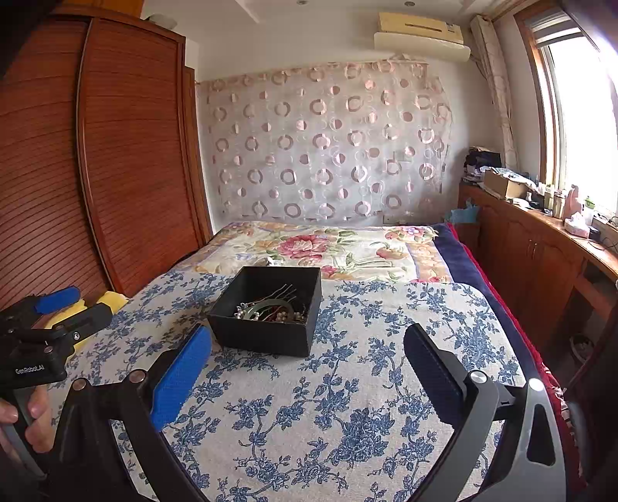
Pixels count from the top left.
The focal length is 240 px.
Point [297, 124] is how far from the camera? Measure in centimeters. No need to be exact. Depth: 185 centimeters.
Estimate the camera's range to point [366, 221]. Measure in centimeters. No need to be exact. Roughly 215 centimeters.
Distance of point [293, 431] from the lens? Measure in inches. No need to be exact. Depth: 7 inches.
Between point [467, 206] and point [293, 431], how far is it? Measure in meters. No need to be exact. I get 2.07 meters.
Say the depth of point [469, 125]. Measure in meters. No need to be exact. Estimated at 1.54 meters.
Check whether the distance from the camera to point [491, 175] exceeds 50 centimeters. Yes
